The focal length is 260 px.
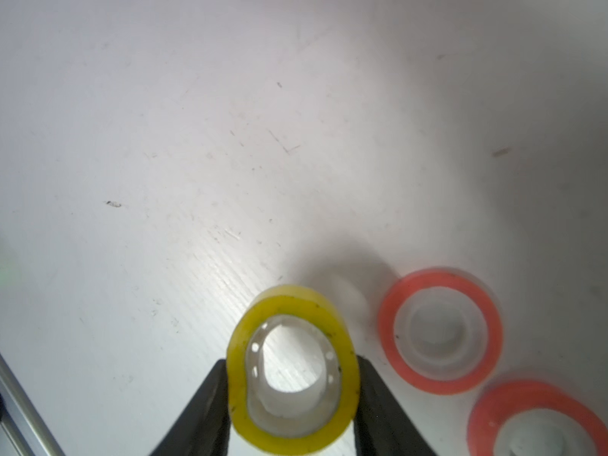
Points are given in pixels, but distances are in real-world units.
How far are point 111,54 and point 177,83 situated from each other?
0.145ft

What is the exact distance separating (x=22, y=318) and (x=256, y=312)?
0.560ft

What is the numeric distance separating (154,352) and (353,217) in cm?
12.7

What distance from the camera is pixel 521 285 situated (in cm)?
12.2

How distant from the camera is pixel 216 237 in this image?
132 millimetres

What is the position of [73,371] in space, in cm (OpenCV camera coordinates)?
(-13.5, 7.8, 14.1)

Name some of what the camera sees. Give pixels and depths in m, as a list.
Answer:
- table (201,158): 0.133 m

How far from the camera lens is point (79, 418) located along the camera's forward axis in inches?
5.56

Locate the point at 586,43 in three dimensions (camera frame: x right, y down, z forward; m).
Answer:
(0.124, -0.076, 0.119)

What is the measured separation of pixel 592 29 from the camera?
0.390 ft

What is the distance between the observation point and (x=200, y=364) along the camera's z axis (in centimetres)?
13.4

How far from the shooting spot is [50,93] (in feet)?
0.458

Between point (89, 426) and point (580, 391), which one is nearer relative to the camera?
point (580, 391)

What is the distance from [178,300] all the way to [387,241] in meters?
0.112

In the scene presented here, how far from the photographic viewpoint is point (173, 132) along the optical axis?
0.439 ft

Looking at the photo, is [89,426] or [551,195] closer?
[551,195]

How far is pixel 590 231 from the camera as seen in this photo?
0.393ft
